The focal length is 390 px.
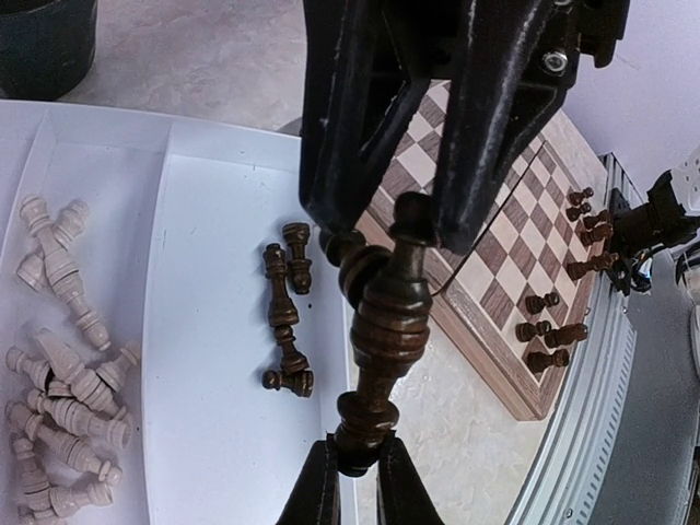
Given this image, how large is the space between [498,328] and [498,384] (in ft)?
0.149

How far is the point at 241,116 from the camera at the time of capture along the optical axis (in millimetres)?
258

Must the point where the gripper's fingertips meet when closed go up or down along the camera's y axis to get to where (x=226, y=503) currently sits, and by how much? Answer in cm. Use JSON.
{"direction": "down", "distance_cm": 8.0}

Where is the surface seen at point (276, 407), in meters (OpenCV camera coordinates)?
(-0.042, 0.081, 0.205)

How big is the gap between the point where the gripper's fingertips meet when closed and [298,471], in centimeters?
12.8

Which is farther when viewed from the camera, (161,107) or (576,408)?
(576,408)

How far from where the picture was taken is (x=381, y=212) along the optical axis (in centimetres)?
25.4

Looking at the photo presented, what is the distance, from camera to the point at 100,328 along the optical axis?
0.166 metres

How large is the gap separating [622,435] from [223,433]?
446 mm

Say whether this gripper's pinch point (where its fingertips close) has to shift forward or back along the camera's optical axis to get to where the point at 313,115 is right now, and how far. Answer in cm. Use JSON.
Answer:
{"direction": "back", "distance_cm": 2.5}

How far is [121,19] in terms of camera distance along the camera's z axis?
234 mm

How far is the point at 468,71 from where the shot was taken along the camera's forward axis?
0.055 metres

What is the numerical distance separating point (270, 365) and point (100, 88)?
0.733 feet

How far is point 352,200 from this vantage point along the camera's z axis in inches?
2.99

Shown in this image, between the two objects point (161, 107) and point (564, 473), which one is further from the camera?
point (564, 473)

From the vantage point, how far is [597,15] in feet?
0.254

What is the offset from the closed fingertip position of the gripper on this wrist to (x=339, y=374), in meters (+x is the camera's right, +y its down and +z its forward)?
(-0.007, 0.009, 0.106)

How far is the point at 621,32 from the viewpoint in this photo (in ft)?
0.261

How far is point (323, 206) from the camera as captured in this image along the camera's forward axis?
0.071 m

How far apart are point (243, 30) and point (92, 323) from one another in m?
0.265

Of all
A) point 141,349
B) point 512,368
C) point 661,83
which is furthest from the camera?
point 661,83

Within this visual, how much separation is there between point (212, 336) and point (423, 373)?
0.474 ft

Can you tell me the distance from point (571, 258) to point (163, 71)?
40.6 centimetres

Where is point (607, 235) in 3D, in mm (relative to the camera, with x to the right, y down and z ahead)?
(282, -30, 361)

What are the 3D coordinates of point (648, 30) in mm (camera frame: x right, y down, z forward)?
(482, -378, 414)

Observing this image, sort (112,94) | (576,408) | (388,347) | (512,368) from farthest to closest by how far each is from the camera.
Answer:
1. (576,408)
2. (512,368)
3. (112,94)
4. (388,347)

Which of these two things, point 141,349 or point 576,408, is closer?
point 141,349
